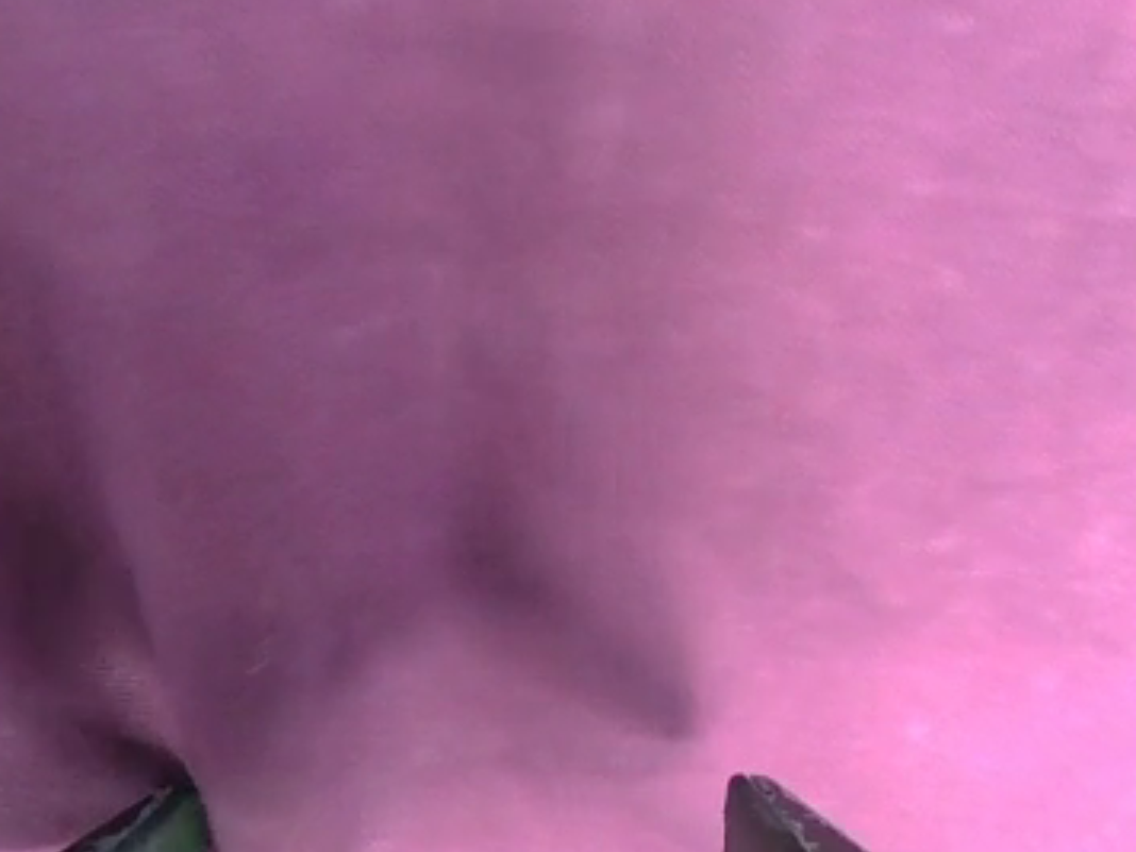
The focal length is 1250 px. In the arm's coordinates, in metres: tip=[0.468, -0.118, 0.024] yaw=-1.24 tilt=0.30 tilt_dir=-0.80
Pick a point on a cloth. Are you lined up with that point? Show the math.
Cloth: at (473, 333)
Where the gripper would land: (454, 756)
Error right in the picture ~ 0.003 m
Error up in the picture ~ 0.058 m
Picture right, in the arm's axes = (cos(yaw), sin(yaw)) = (cos(-1.24), sin(-1.24)) = (0.325, -0.946)
Picture up, in the arm's axes = (-sin(yaw), cos(yaw)) = (0.946, 0.325)
Move = error right * picture right + error up * picture up = 0.003 * (0.325, -0.946) + 0.058 * (0.946, 0.325) = (0.056, 0.016) m
Target = tip + move = (0.468, -0.118) + (0.056, 0.016) = (0.524, -0.102) m
Length of the move = sqrt(0.056**2 + 0.016**2) = 0.058 m
Lined up (within 0.02 m)? 0.058 >= 0.02, so no
